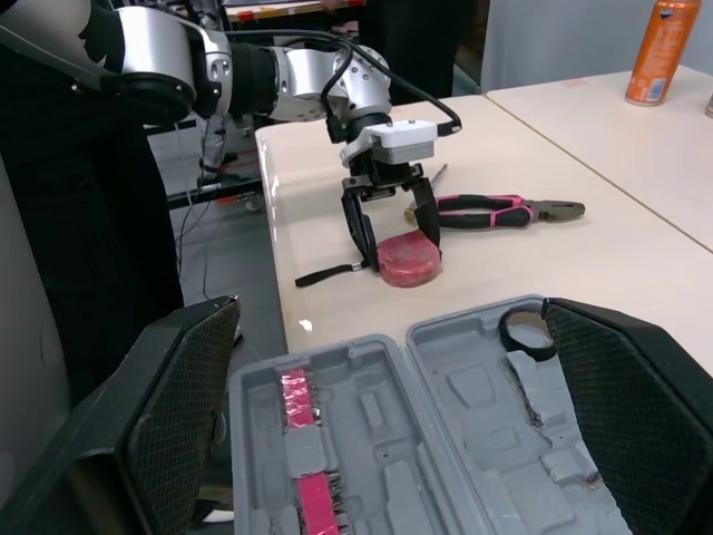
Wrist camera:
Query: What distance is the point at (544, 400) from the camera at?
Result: About 27.4 cm
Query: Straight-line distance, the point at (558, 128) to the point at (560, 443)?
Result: About 50.0 cm
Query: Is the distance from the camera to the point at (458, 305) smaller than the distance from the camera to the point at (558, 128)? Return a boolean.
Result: True
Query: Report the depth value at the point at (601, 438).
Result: About 8.0 cm
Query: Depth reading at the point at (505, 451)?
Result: About 25.7 cm
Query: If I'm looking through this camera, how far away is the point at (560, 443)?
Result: About 25.5 cm
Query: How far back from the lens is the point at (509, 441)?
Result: About 26.1 cm
